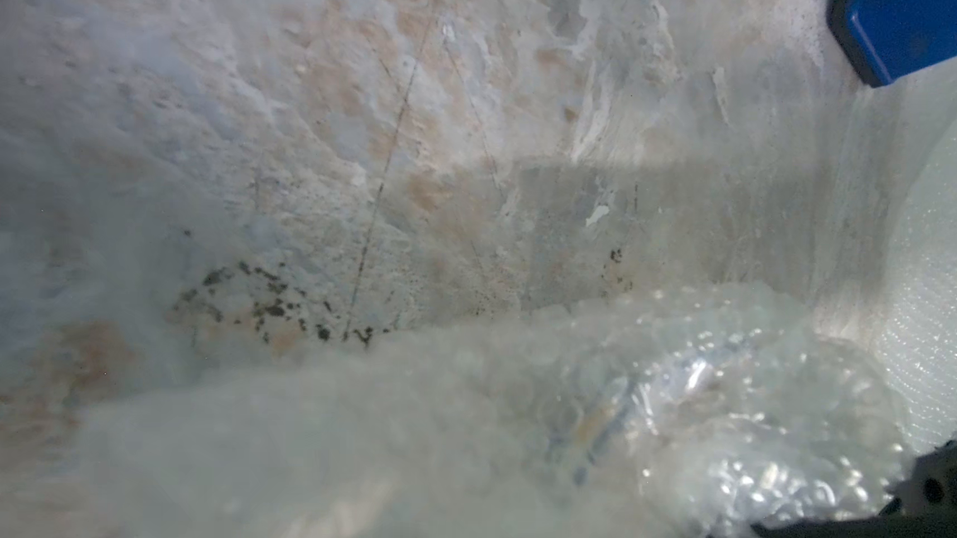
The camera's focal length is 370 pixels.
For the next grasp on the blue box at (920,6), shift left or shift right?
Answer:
Right.
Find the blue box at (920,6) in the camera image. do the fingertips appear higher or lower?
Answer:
Lower.
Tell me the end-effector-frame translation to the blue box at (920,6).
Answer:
Right: 7.2 in, up: 4.7 in, forward: 5.9 in.
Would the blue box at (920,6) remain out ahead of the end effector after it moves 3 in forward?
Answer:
Yes.
